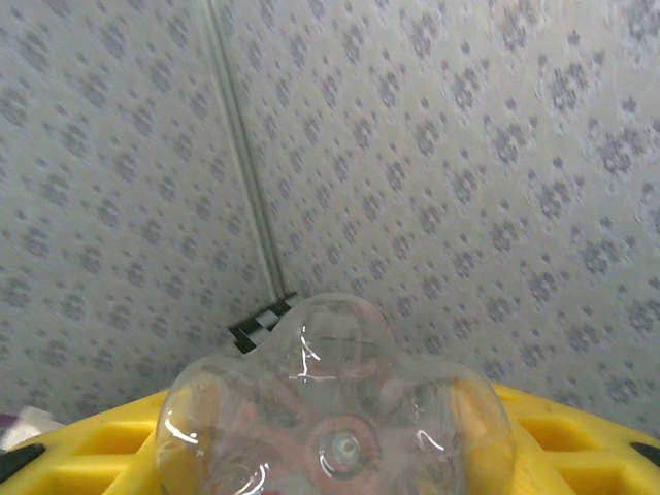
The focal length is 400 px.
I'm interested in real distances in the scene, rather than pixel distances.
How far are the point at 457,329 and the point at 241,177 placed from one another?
542 millimetres

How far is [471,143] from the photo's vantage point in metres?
0.529

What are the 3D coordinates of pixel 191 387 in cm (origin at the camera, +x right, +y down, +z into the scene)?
(-2.7, 2.7, 7.8)

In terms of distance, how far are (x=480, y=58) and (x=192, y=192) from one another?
1.896 ft

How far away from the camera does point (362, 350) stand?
0.265 feet

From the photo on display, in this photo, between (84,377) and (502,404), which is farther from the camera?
(84,377)

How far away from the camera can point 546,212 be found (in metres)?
0.503

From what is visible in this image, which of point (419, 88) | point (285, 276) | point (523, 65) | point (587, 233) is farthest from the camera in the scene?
point (285, 276)

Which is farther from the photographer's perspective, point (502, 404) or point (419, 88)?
point (419, 88)

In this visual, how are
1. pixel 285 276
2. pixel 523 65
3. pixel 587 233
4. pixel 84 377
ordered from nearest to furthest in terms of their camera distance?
pixel 523 65 → pixel 587 233 → pixel 84 377 → pixel 285 276

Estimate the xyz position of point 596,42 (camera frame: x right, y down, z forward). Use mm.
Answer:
(264, -205, 397)

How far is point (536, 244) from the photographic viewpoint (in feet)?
1.738

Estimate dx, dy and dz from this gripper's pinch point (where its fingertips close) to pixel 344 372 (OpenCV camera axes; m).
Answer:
(0.002, -0.012, -0.017)

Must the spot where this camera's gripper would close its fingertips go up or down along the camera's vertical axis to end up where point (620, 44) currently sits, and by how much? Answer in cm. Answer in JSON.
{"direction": "up", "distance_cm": 23.2}

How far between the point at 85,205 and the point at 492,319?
69.6cm

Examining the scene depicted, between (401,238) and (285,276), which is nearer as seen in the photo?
(401,238)

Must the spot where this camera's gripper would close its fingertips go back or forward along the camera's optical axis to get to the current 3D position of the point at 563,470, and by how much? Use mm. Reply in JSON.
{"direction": "back", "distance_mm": 36}

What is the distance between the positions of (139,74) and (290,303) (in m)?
0.540

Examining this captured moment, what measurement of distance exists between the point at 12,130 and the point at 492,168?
0.681m

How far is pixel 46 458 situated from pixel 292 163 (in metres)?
0.764

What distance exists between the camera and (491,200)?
54.5 cm

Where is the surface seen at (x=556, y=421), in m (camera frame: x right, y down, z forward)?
(0.040, 0.031, 0.071)

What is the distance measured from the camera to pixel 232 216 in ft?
2.931

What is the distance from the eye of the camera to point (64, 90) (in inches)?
24.24

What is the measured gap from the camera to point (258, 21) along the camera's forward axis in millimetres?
689

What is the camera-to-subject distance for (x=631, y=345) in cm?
50.2

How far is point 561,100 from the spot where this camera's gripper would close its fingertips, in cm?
47.1
